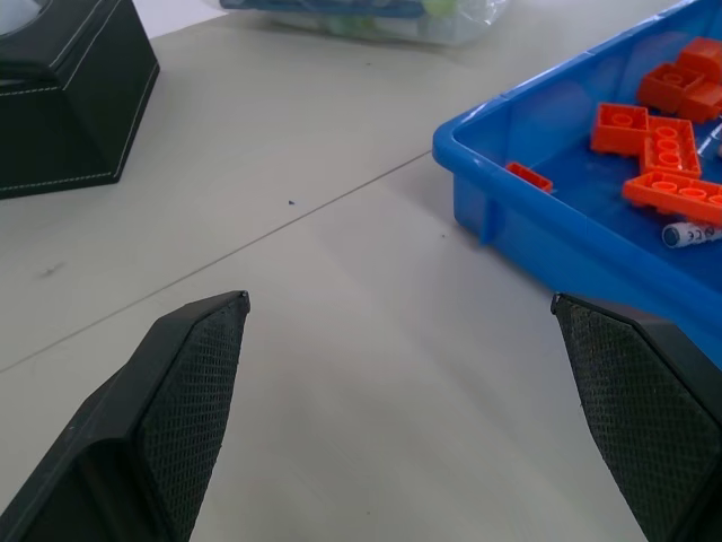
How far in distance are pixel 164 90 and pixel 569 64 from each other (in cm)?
36.1

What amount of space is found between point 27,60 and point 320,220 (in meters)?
0.206

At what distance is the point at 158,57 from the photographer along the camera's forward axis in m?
0.477

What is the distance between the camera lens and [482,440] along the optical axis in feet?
0.574

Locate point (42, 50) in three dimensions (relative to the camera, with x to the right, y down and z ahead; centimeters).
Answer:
(-20.4, -14.3, 28.0)

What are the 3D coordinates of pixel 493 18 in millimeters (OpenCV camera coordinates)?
(113, -219, 377)

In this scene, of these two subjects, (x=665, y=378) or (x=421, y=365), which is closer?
(x=665, y=378)

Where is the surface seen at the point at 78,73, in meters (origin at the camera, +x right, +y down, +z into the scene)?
(-0.187, -0.132, 0.289)

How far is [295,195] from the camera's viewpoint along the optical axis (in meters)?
0.304

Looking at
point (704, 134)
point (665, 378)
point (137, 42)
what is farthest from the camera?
point (137, 42)

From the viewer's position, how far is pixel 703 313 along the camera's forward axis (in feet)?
0.477

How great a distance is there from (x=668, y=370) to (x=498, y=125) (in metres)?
0.205

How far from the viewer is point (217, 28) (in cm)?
50.9

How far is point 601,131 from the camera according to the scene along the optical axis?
277mm

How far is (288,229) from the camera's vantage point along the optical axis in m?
0.282

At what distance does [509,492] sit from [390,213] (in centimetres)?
17.3

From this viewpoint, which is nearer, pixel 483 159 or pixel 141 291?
pixel 483 159

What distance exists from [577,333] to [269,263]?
0.200 meters

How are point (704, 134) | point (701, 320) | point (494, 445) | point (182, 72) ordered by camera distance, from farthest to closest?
point (182, 72) → point (704, 134) → point (494, 445) → point (701, 320)

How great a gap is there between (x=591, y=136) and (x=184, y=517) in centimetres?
32.7

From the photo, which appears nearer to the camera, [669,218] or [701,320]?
[701,320]

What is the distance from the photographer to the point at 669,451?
0.210ft

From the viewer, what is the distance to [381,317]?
22.6cm
